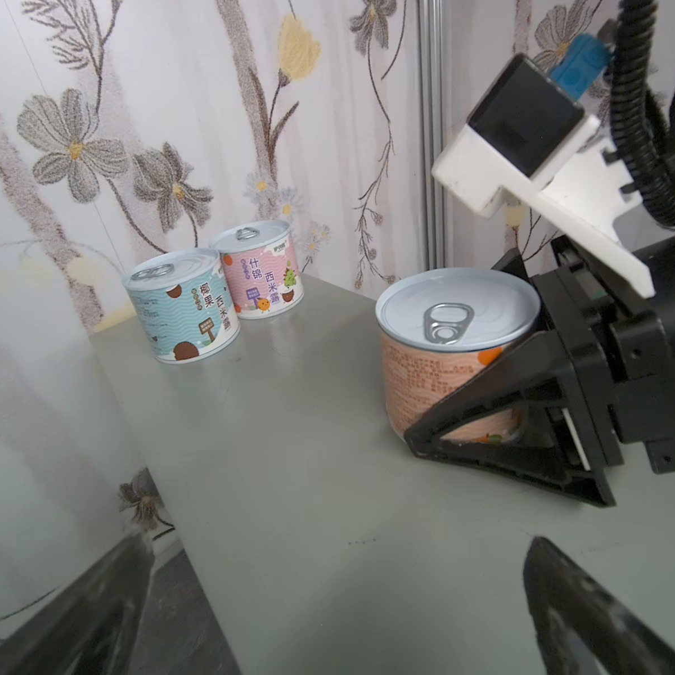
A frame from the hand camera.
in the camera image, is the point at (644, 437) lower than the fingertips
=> No.
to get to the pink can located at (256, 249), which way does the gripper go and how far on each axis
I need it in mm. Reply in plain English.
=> Move the gripper 60 mm left, 6 mm up and 247 mm forward.
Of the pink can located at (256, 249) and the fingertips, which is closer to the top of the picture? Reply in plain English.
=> The pink can located at (256, 249) is nearer the top of the picture than the fingertips.
